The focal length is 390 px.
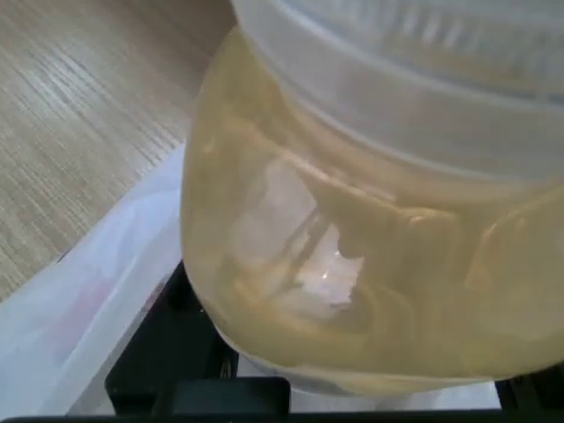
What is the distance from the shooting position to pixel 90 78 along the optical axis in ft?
0.82

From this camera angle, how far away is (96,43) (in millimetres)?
260

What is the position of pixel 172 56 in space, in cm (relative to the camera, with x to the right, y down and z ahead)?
(-7.1, -10.2, 26.2)

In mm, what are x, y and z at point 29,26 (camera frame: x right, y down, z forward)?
(-159, -117, 259)

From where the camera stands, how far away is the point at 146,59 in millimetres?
259

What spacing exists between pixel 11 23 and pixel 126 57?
0.07 metres

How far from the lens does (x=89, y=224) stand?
0.22m

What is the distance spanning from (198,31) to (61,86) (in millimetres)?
93

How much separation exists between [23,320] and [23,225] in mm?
54

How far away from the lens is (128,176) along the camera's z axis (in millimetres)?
231

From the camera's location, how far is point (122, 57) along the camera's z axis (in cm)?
25.8

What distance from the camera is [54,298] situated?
0.633ft

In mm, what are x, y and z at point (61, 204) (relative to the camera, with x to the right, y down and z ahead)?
(-119, -4, 222)

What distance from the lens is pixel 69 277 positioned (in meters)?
0.20

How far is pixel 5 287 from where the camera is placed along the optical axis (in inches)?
8.10

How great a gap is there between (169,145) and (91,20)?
0.11 metres

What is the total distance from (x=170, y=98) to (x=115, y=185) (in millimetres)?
65

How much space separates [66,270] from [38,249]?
0.02m
